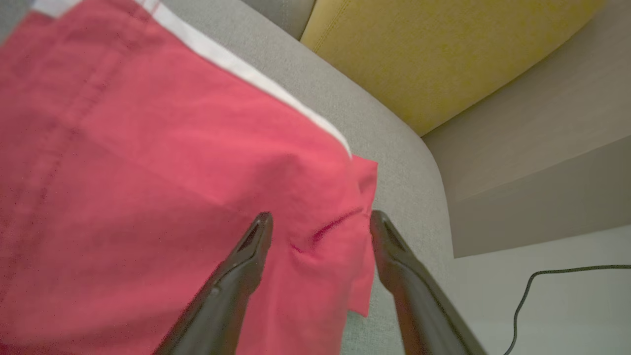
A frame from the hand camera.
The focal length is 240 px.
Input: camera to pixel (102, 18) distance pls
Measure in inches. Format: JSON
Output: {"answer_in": 6.7}
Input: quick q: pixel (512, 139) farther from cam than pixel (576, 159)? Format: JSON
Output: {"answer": true}
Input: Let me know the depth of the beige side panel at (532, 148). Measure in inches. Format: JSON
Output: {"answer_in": 10.3}
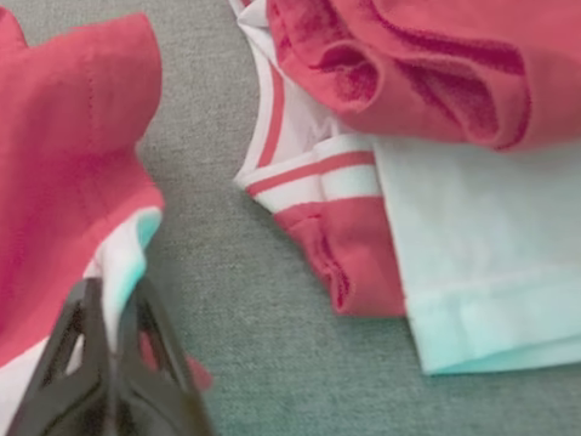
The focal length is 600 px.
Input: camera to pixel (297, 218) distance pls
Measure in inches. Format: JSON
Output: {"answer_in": 6.4}
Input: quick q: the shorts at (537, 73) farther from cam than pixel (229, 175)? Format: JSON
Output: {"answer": false}
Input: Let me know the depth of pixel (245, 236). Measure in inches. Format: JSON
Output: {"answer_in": 6.6}
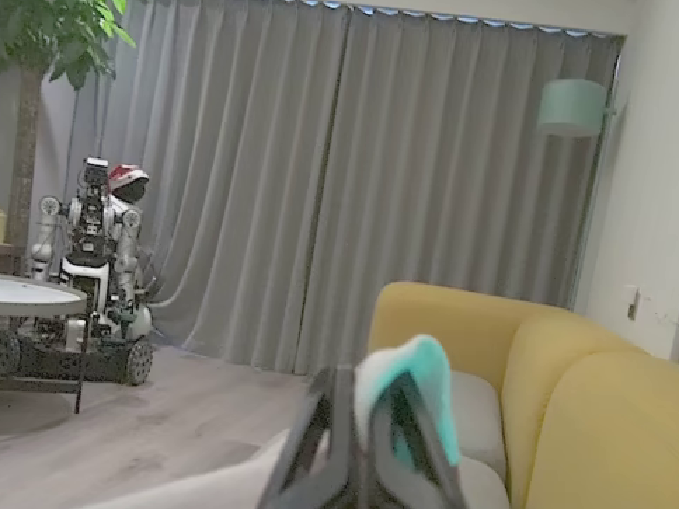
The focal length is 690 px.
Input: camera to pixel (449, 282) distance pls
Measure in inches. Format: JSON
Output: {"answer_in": 125.7}
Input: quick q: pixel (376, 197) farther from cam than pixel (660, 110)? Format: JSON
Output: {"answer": true}
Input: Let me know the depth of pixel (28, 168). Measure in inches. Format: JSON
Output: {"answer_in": 120.9}
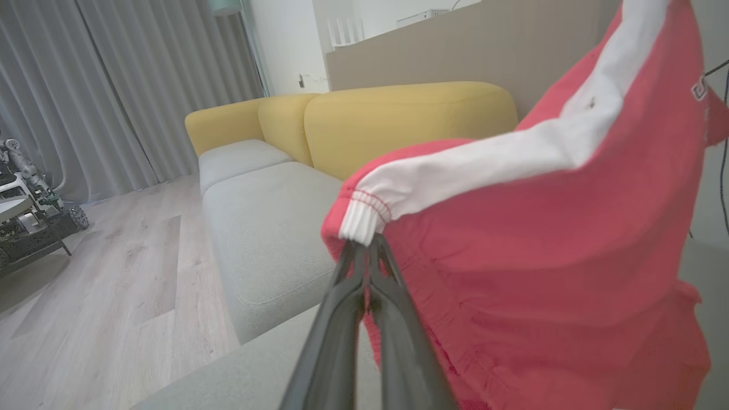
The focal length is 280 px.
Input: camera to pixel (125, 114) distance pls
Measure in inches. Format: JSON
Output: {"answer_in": 95.4}
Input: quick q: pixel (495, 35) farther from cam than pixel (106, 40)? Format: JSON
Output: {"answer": false}
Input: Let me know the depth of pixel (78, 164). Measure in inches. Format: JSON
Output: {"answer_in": 91.5}
